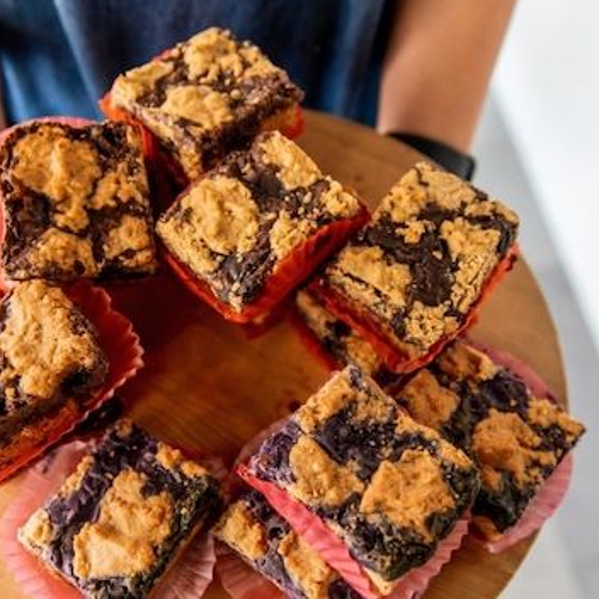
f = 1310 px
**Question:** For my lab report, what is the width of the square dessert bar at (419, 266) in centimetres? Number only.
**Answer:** 6.0

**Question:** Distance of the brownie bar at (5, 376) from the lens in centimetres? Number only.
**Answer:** 40.4

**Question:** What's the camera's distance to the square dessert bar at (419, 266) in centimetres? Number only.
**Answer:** 42.2

